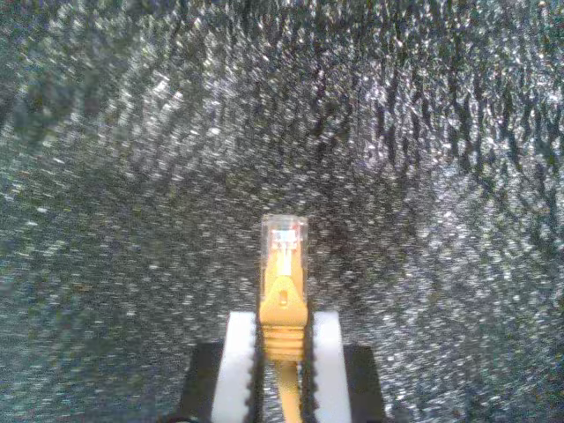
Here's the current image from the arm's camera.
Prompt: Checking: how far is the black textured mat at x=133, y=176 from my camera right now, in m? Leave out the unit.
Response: 0.285

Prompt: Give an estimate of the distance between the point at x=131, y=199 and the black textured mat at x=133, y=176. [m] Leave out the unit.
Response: 0.012

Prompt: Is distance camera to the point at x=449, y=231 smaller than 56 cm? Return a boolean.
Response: True

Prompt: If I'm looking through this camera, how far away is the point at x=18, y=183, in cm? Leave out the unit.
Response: 28.9

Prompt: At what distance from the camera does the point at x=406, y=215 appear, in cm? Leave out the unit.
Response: 28.4

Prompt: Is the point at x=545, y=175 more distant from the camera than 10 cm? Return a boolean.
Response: True

